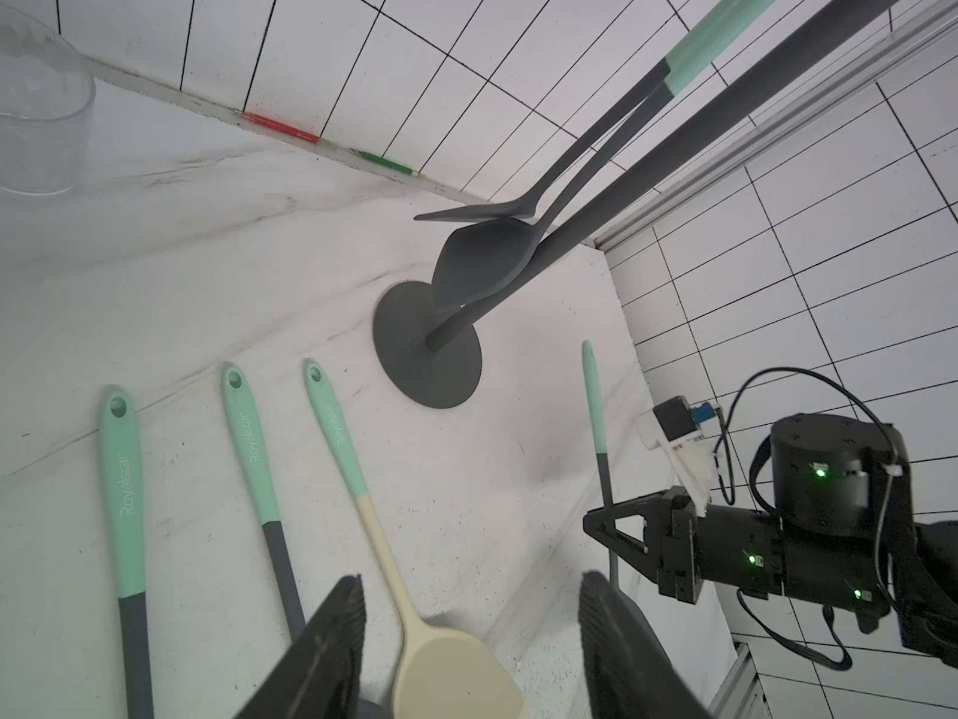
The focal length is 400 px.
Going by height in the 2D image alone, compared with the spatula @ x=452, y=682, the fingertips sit higher.
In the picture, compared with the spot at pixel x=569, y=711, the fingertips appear higher.
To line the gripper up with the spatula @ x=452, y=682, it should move 1.1cm to the left and 26.1cm down.
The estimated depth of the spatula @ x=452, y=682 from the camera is 31.2cm.
